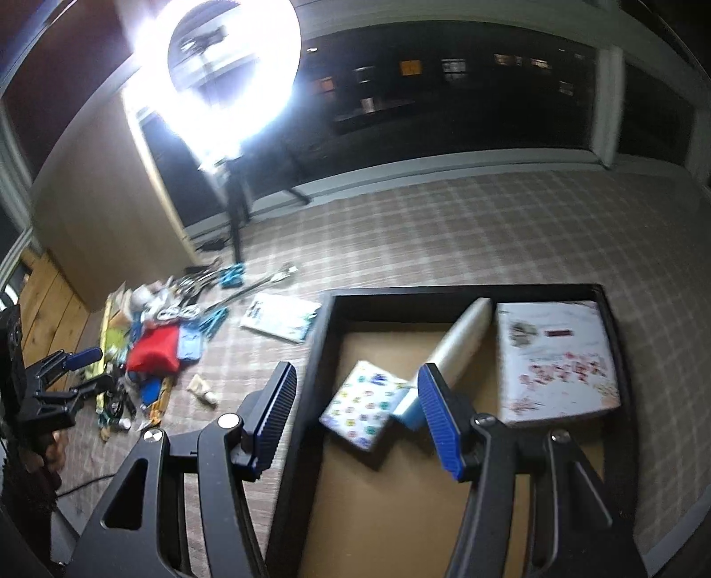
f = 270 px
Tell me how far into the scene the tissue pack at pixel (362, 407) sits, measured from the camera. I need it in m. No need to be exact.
0.23 m

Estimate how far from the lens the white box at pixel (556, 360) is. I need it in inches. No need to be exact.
8 in

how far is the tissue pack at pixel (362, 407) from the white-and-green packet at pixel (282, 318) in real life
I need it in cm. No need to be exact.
18 cm

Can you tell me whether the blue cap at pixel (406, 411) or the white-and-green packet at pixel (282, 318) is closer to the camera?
the blue cap

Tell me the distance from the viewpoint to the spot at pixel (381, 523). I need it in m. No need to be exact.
0.18 m

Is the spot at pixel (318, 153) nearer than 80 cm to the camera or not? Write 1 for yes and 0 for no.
1

